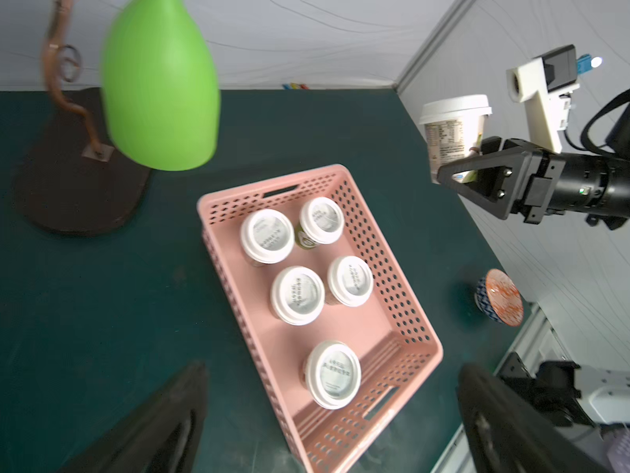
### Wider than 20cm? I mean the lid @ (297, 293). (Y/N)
N

